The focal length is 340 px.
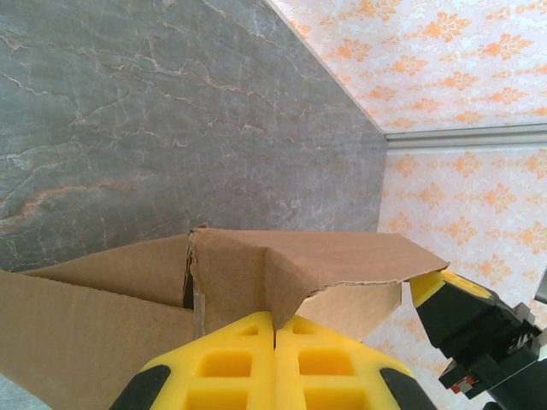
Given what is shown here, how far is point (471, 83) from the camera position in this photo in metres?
0.538

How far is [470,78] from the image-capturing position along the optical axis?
52.4 cm

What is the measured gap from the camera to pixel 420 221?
0.731m

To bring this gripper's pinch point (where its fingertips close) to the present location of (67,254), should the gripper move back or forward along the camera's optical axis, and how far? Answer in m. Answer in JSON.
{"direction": "forward", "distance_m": 0.137}

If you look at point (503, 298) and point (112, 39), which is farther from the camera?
point (503, 298)

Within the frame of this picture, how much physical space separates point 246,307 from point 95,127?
0.202 meters

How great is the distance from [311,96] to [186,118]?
23.5 centimetres

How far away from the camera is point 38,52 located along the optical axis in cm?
21.0

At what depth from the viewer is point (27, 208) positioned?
21.0 cm

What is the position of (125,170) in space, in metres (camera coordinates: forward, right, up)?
(0.261, -0.112, 0.028)

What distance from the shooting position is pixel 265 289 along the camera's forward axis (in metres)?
0.093

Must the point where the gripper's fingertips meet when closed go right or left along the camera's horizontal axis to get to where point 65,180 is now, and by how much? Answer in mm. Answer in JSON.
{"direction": "left", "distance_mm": 140}

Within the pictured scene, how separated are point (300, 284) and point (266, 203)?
33.1 cm

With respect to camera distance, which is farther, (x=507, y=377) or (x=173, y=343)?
(x=507, y=377)

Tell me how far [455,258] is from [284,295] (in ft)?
2.323

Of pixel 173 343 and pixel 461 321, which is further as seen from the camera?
pixel 461 321

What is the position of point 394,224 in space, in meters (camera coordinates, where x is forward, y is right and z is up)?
(0.762, 0.284, -0.042)

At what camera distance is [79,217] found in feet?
0.774

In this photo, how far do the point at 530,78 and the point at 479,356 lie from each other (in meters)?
0.457

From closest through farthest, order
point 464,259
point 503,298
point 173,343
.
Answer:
1. point 173,343
2. point 503,298
3. point 464,259

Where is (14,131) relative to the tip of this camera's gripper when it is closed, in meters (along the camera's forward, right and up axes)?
(0.109, -0.156, 0.080)

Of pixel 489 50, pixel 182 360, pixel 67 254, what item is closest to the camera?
pixel 182 360

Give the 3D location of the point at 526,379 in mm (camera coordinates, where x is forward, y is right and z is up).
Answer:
(242, 186, -126)

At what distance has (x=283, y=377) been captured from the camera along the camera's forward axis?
0.198 feet

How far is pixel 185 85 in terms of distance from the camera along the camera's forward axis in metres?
0.303

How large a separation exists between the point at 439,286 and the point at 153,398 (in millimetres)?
281

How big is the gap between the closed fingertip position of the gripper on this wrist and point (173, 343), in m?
0.050
